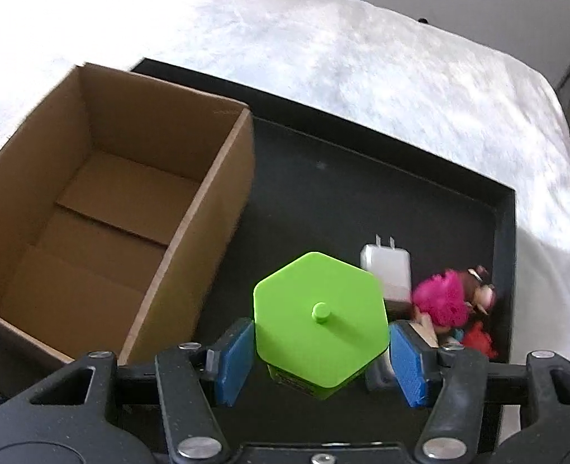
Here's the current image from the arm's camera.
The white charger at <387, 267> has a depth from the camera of 29.9 centimetres.
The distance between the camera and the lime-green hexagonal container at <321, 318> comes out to 13.2 centimetres.
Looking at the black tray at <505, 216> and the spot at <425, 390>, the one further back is the black tray at <505, 216>.
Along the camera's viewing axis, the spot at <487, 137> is 44.8 centimetres out.
